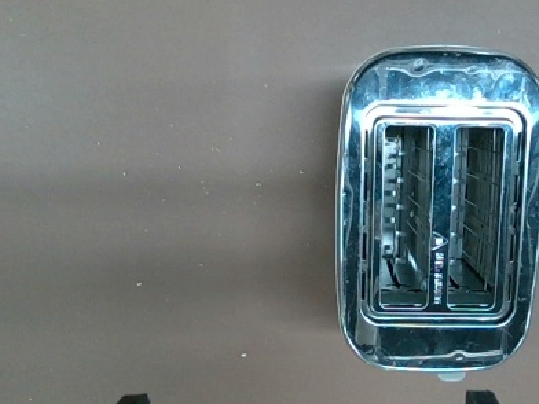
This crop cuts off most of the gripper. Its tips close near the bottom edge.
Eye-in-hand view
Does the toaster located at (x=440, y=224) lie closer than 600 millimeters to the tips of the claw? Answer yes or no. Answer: Yes
